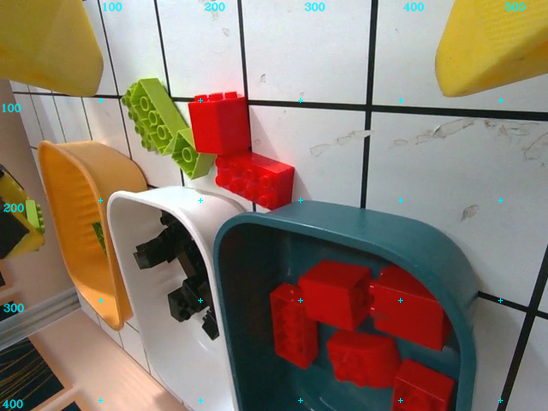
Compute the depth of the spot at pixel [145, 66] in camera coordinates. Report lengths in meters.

0.327 metres.

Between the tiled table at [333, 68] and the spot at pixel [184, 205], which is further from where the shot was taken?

The spot at pixel [184, 205].

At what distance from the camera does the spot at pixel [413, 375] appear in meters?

0.219 metres.

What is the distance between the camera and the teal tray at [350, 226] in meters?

0.174 metres.

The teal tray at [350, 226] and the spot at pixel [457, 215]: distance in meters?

0.064 metres.

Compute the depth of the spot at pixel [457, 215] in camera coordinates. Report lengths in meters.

0.186 metres.

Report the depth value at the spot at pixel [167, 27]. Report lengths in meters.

0.288 metres.

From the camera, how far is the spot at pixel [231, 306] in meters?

0.253 metres.

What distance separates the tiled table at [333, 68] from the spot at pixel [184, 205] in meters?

0.148 metres.

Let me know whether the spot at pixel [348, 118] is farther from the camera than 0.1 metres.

Yes.

